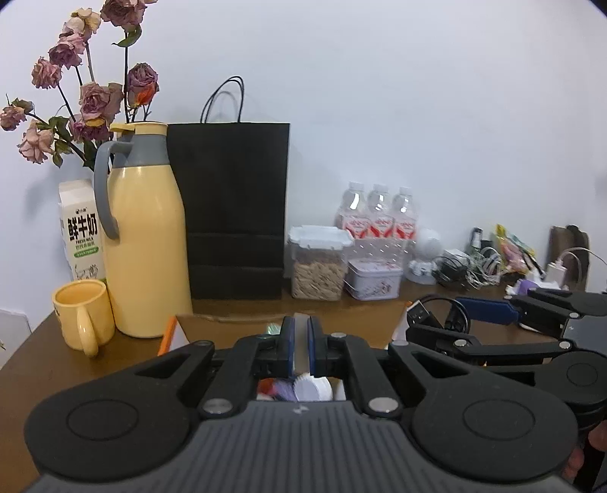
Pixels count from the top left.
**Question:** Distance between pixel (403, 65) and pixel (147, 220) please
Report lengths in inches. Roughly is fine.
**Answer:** About 26 in

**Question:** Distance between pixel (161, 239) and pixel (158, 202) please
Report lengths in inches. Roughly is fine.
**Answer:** About 2 in

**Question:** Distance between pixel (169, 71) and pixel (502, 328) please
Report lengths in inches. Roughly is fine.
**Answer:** About 34 in

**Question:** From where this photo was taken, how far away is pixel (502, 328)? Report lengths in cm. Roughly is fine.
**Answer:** About 44 cm

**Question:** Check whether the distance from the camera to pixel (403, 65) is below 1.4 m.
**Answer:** Yes

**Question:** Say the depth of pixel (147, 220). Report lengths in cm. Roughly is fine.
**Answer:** About 34 cm

